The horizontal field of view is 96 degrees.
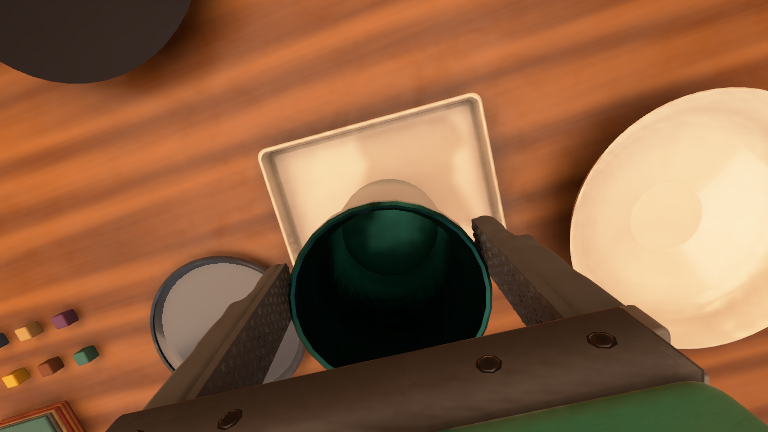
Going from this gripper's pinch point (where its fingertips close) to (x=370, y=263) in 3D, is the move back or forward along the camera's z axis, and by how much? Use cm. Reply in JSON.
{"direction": "forward", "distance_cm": 12.3}

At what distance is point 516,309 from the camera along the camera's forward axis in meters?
0.129

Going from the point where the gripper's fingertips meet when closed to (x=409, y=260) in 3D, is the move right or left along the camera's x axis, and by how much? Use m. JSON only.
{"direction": "right", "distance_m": 0.023}

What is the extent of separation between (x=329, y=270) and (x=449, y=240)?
0.274 feet

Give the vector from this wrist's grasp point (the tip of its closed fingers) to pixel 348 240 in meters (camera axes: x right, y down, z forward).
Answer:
(-0.031, -0.003, 0.119)

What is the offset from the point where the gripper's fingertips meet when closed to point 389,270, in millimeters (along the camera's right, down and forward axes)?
(6, 25, 125)

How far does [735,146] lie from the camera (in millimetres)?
328

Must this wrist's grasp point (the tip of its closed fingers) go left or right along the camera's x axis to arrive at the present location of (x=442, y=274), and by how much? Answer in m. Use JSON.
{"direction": "right", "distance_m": 0.043}

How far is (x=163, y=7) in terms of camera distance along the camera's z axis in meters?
0.294

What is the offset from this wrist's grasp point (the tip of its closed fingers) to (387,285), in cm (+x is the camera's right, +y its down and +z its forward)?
(0.4, 3.4, 10.5)

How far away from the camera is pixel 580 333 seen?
6.5 cm

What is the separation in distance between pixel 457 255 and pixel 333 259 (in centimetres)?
9.3

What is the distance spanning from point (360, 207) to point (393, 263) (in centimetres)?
15.8

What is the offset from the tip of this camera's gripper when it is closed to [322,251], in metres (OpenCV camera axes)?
(-0.035, -0.003, 0.017)

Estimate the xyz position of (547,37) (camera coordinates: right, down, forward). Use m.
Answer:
(0.157, -0.171, 0.329)

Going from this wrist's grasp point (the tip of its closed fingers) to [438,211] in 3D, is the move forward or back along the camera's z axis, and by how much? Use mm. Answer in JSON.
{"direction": "back", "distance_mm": 22}

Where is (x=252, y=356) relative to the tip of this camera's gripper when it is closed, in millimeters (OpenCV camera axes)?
(-48, 27, -58)

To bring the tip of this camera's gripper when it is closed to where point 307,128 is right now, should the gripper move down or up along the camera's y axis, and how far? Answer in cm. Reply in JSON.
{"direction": "up", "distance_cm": 11.5}

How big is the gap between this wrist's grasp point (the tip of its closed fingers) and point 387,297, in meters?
0.091

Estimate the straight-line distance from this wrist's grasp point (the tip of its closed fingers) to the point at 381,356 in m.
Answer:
0.056
